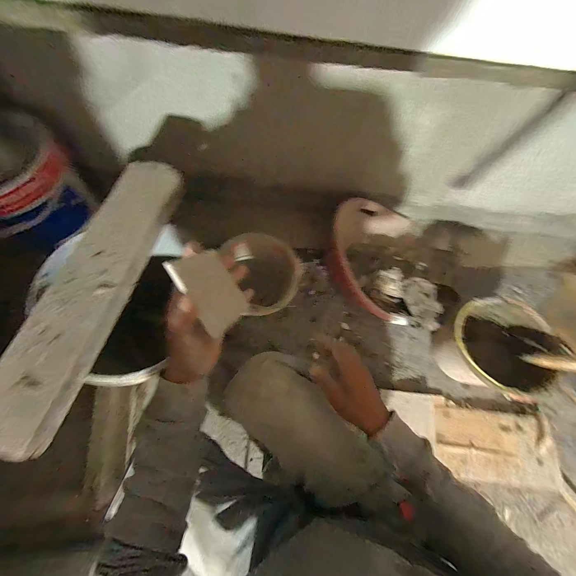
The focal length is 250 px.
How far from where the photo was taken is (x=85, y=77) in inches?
24.36

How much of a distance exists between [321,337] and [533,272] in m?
0.920

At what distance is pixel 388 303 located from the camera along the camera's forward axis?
2.704 ft

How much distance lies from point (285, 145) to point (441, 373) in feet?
2.985

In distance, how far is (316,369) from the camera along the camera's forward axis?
0.368 meters

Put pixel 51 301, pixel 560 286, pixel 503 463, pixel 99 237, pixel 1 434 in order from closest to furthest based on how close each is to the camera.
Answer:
pixel 1 434
pixel 51 301
pixel 99 237
pixel 503 463
pixel 560 286

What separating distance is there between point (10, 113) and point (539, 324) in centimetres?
143.2

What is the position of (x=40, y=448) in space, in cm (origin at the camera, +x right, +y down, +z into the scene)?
(-33.5, 21.7, 34.2)

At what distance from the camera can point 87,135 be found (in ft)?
2.243

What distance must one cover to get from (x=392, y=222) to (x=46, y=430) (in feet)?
3.557

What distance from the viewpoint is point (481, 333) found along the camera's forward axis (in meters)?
0.784

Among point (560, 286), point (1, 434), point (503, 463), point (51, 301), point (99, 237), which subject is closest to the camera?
point (1, 434)

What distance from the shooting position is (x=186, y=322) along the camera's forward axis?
26.1 centimetres

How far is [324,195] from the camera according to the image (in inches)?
39.57

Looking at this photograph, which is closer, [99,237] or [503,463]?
[99,237]

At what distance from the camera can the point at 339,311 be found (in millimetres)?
852

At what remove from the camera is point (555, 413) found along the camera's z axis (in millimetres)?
796

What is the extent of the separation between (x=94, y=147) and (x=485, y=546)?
3.574 ft

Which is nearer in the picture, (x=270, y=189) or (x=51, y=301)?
(x=51, y=301)

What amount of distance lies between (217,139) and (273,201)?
31.6cm

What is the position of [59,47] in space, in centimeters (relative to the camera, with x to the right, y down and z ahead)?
(-50.5, -53.1, 55.9)

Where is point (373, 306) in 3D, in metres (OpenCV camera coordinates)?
(0.257, 0.057, 0.766)

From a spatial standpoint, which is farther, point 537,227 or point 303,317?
point 537,227
